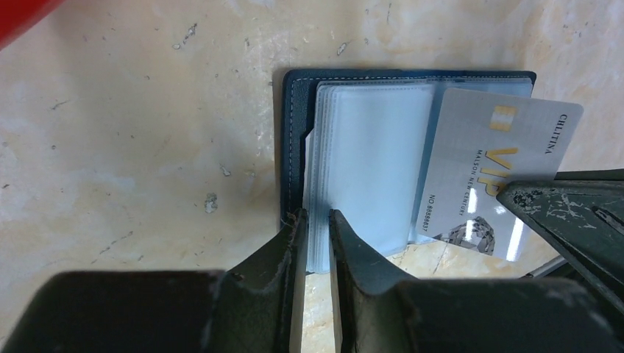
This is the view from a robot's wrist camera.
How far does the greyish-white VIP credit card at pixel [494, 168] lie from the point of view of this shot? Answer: about 15.5 cm
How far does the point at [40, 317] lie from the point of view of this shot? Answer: about 3.2 cm
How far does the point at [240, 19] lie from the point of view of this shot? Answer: about 11.4 cm
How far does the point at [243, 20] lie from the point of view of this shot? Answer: about 11.5 cm
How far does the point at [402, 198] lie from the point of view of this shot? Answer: about 17.4 cm
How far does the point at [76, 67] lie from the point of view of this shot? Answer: about 9.8 cm
